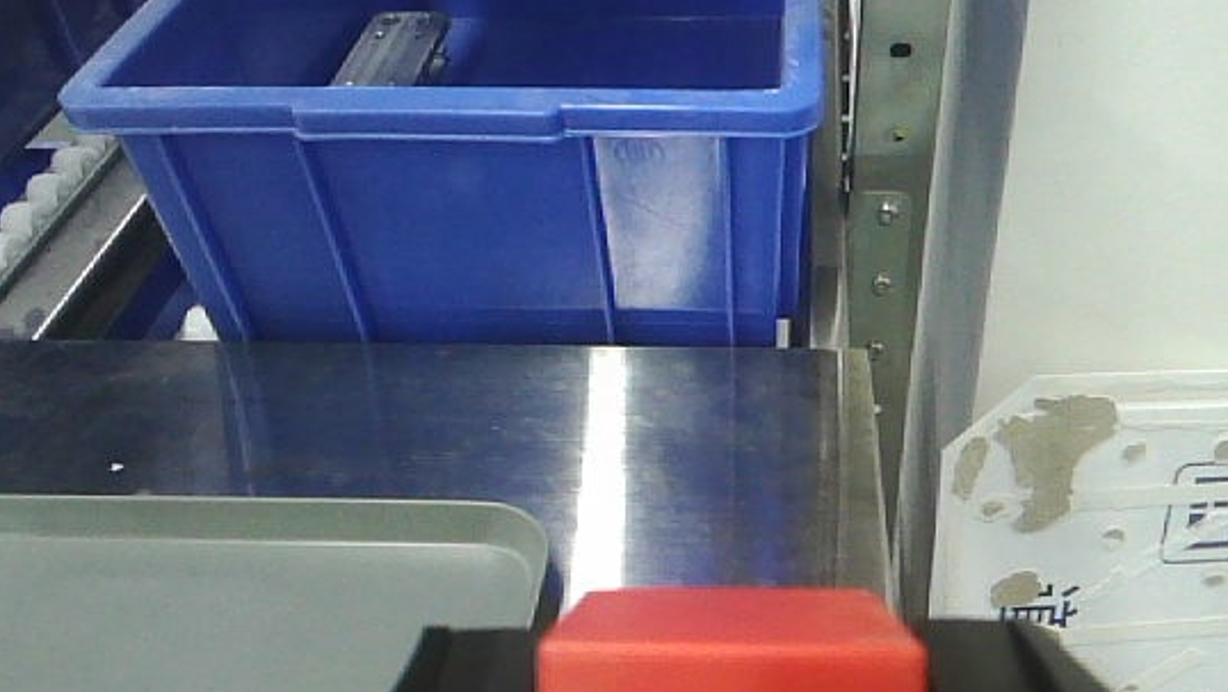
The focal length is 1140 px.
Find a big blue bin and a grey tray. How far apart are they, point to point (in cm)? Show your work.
Big blue bin: pixel (592, 181), depth ~ 53.7 cm
Grey tray: pixel (202, 654), depth ~ 42.1 cm
Gap across the image ~ 23.5 cm
Depth gap = 53.7 - 42.1 = 11.6 cm
Total distance = sqrt(gap across the image**2 + depth gap**2) = sqrt(23.5**2 + 11.6**2) = 26.2 cm
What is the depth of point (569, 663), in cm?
9.2
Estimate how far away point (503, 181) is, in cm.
53.9
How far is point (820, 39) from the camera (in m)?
0.548
